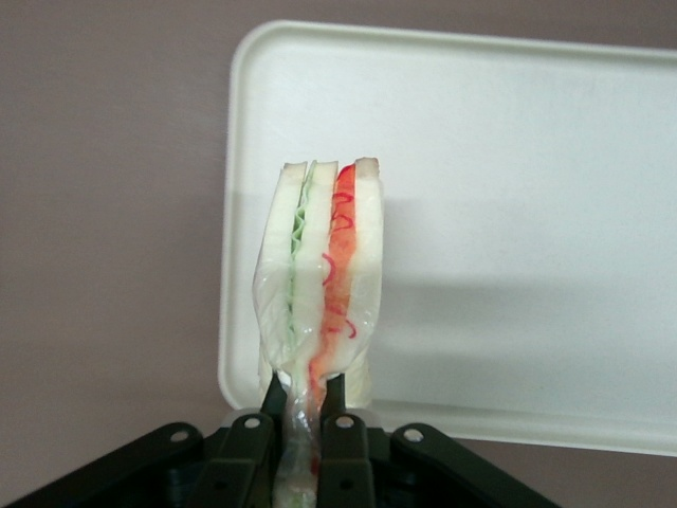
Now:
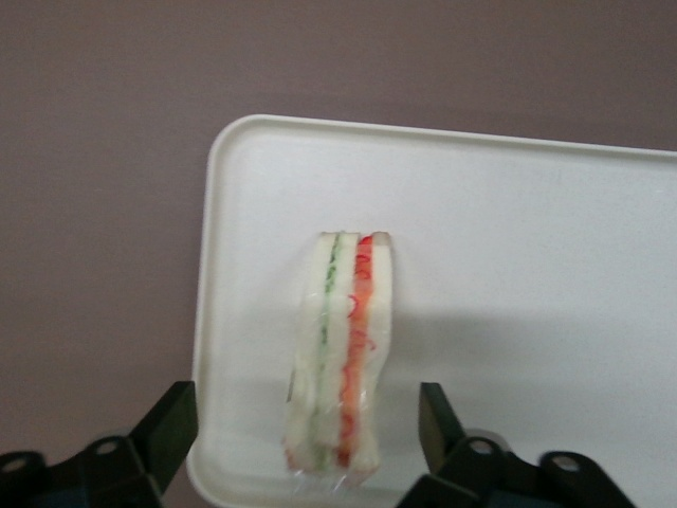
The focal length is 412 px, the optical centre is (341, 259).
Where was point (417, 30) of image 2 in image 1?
out of view
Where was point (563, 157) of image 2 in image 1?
[598, 64]
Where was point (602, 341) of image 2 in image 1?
[627, 254]
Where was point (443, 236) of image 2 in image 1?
[472, 150]
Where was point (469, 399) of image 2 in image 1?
[494, 313]
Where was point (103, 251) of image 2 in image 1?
[126, 171]
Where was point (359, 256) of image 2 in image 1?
moved
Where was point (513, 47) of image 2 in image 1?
out of view
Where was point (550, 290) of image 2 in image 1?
[578, 204]
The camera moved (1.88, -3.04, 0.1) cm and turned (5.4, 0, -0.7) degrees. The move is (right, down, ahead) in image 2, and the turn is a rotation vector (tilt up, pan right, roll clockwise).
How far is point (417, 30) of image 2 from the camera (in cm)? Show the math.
Same point in image 1: out of view, so can't triangulate
Estimated depth ≈ 27.5 cm
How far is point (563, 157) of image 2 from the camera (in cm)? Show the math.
Same point in image 1: (598, 64)
Lens distortion: small
With the camera's turn undone = (598, 64) rotated by (-5.4, 0, 0.7) degrees = (590, 113)
Parallax in y = 113 - 157 = -44 px
Pixels from centre = 113 - 259 = -146 px
Depth = (focal length * move down - pixels from centre * move ahead) / parallax = (412 * (-3.04) - (-146) * 0.1) / (-44) = (-1252.48 - (-14.6)) / (-44) = -1237.88 / (-44) = 28.1 cm
